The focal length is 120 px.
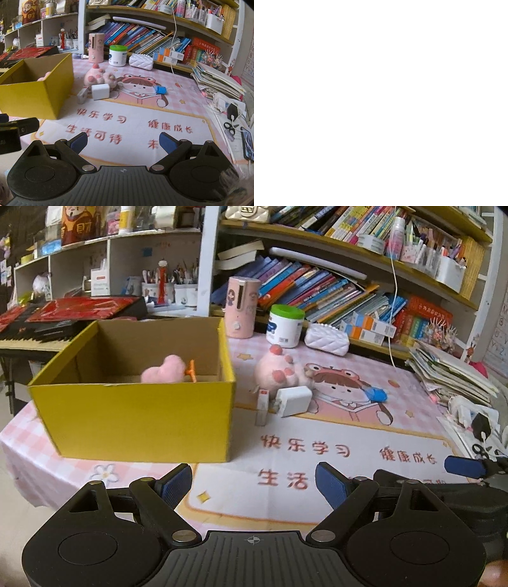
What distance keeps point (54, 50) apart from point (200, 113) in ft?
3.027

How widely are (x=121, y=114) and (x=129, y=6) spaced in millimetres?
621

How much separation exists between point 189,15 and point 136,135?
0.645m

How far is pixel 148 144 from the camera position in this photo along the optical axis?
0.853 ft

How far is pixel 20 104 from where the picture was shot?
0.231m

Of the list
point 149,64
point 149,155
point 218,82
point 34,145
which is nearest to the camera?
point 34,145

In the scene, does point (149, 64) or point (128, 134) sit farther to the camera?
point (149, 64)

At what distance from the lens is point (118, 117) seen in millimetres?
316

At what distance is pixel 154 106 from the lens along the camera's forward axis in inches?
14.59

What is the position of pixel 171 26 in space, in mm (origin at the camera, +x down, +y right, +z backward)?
(-491, 304, -574)

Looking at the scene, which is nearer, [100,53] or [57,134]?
[57,134]

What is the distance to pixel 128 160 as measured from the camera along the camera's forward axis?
22.6 centimetres

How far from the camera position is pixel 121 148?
246mm

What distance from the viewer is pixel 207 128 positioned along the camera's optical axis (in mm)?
313

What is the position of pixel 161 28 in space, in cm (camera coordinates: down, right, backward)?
(-44.4, 22.7, -55.7)

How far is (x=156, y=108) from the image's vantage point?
0.362 metres

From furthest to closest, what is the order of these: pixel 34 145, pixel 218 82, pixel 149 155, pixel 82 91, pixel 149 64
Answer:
pixel 149 64 → pixel 218 82 → pixel 82 91 → pixel 149 155 → pixel 34 145

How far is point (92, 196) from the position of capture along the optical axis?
0.035 metres

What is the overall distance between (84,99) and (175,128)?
0.279 m

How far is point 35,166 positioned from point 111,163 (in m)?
0.193

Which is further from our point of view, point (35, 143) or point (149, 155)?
point (149, 155)

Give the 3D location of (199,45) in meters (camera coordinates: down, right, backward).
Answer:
(-0.379, 0.490, -0.566)

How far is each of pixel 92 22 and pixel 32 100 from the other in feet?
1.983
